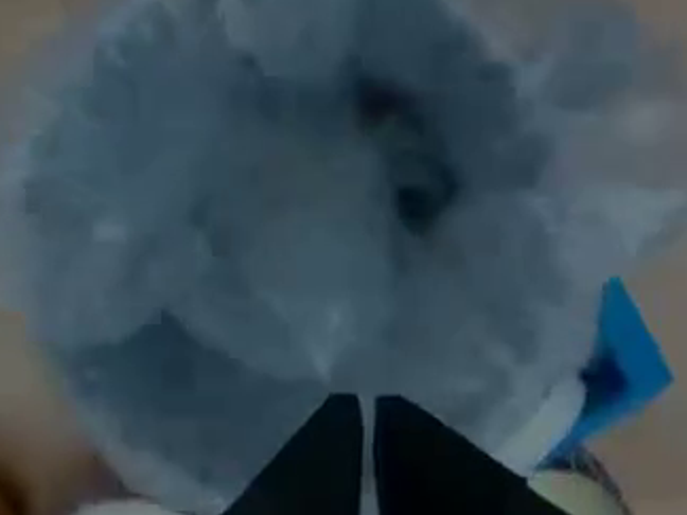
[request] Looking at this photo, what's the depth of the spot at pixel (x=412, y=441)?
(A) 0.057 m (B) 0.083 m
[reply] (B) 0.083 m
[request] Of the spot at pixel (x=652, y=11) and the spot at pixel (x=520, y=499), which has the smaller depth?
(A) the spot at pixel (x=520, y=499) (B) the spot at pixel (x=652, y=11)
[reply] (A) the spot at pixel (x=520, y=499)
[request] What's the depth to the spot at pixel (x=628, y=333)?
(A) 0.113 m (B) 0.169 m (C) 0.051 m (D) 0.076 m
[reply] (B) 0.169 m
